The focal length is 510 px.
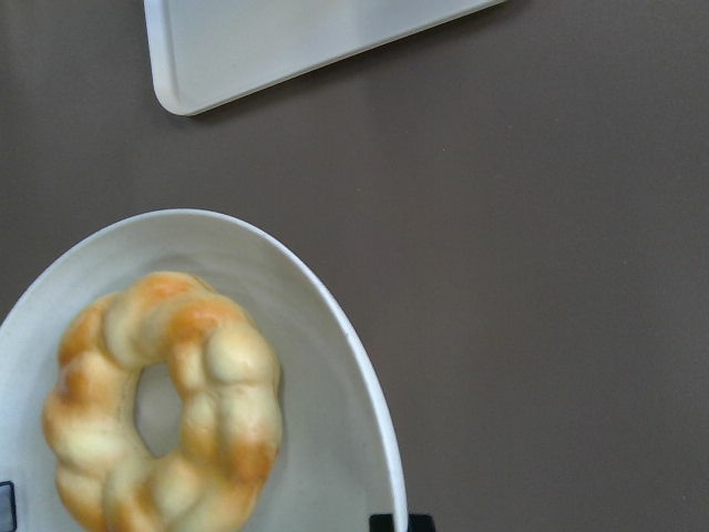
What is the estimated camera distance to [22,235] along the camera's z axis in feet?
1.615

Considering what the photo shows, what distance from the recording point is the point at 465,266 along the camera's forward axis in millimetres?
323

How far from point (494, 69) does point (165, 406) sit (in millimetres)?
266

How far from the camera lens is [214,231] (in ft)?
0.631

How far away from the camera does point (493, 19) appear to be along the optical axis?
319 mm

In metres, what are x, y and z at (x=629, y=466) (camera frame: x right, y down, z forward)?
(0.152, 0.112, 0.284)

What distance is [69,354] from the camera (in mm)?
206

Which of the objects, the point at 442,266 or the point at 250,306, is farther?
the point at 442,266

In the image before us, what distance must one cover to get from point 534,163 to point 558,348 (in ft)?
0.363

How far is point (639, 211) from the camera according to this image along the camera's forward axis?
0.934ft

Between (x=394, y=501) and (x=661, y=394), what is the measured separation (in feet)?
0.661

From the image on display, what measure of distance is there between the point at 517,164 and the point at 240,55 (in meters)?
0.227

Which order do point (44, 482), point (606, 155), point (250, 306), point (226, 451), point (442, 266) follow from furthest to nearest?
point (442, 266) → point (606, 155) → point (44, 482) → point (250, 306) → point (226, 451)

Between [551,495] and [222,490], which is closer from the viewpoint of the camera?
[222,490]

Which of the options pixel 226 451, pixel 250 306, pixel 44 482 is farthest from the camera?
pixel 44 482

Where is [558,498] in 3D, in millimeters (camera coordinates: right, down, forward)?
(118, 136, 298)

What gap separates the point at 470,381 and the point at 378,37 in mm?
235

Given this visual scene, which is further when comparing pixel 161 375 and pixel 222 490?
pixel 161 375

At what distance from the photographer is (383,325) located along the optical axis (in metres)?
0.344

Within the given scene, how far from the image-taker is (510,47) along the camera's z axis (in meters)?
0.314

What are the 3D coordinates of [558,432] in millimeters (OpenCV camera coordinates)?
(118, 98, 299)

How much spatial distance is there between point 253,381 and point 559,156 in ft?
0.739

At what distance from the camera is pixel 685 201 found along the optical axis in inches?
10.87
